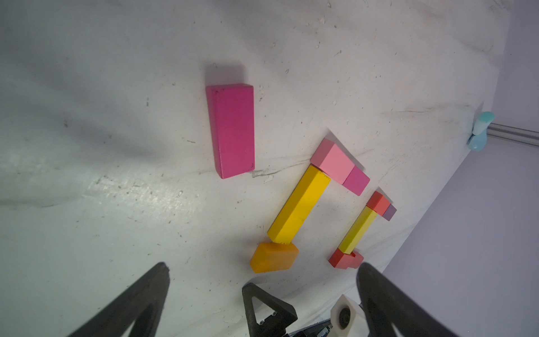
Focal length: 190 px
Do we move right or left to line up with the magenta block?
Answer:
left
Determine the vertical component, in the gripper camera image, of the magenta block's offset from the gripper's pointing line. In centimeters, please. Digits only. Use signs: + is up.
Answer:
+4.9
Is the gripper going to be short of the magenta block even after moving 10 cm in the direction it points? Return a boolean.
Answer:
false
